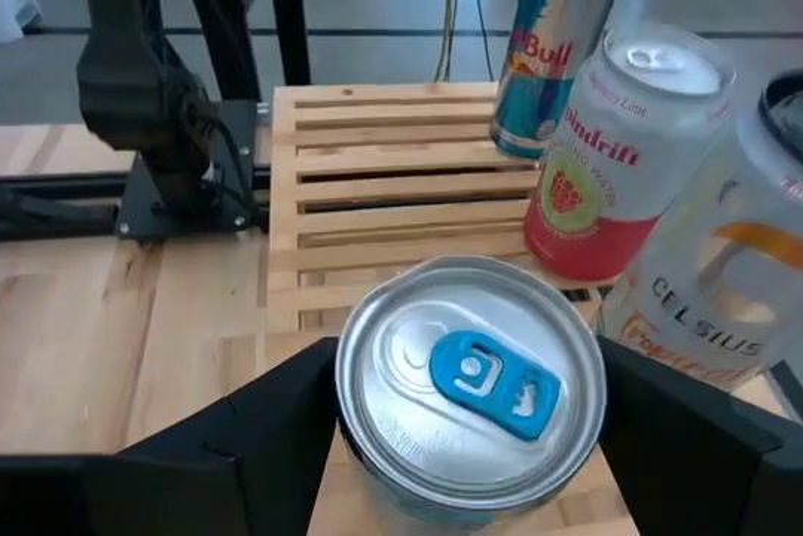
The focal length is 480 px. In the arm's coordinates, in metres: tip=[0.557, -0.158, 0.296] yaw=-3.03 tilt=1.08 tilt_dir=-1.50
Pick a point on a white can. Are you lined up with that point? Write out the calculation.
White can: at (769, 258)
Spot straight below the gripper: (465, 351)
Error right in the picture ~ 0.077 m
Error up in the picture ~ 0.025 m
Picture right, in the arm's axes = (cos(yaw), sin(yaw)) = (cos(-3.03), sin(-3.03)) = (-0.994, -0.111)
Picture up, in the arm's axes = (-sin(yaw), cos(yaw)) = (0.111, -0.994)
Move = error right * picture right + error up * picture up = 0.077 * (-0.994, -0.111) + 0.025 * (0.111, -0.994) = (-0.074, -0.033) m
Goal = tip + move = (0.557, -0.158) + (-0.074, -0.033) = (0.483, -0.191) m
Length of the move = sqrt((-0.074)**2 + (-0.033)**2) = 0.081 m
Lined up (within 0.02 m)? 0.081 >= 0.02, so no
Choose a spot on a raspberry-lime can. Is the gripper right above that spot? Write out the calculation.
Raspberry-lime can: at (647, 113)
Spot straight below the gripper: (465, 351)
Error right in the picture ~ 0.080 m
Error up in the picture ~ 0.114 m
Picture right, in the arm's axes = (cos(yaw), sin(yaw)) = (cos(-3.03), sin(-3.03)) = (-0.994, -0.111)
Picture up, in the arm's axes = (-sin(yaw), cos(yaw)) = (0.111, -0.994)
Move = error right * picture right + error up * picture up = 0.080 * (-0.994, -0.111) + 0.114 * (0.111, -0.994) = (-0.067, -0.122) m
Goal = tip + move = (0.557, -0.158) + (-0.067, -0.122) = (0.490, -0.280) m
Length of the move = sqrt((-0.067)**2 + (-0.122)**2) = 0.139 m
Lined up (within 0.02 m)? 0.139 >= 0.02, so no
